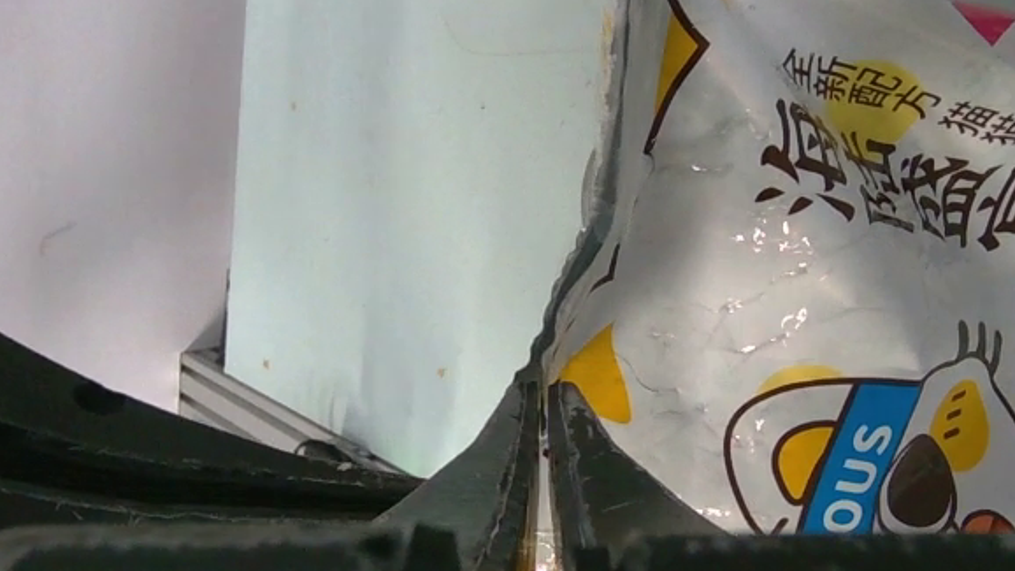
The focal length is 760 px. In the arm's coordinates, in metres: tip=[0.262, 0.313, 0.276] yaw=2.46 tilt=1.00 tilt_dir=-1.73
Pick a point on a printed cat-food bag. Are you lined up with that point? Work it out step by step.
Printed cat-food bag: at (873, 269)
Going straight down, the gripper lands at: (887, 320)
Error right in the image ≈ 0.046 m
Error up in the image ≈ 0.026 m
Image right, in the arm's axes = (cos(yaw), sin(yaw)) = (cos(2.46), sin(2.46)) = (-0.777, 0.630)
Image up, in the arm's axes = (-sin(yaw), cos(yaw)) = (-0.630, -0.777)
Move = error right × image right + error up × image up = 0.046 × (-0.777, 0.630) + 0.026 × (-0.630, -0.777) = (-0.052, 0.009) m
Goal = tip + move = (0.262, 0.313) + (-0.052, 0.009) = (0.210, 0.322) m
Length of the move = √((-0.052)² + 0.009²) = 0.053 m
Lined up (within 0.02 m)? 0.053 ≥ 0.02, so no
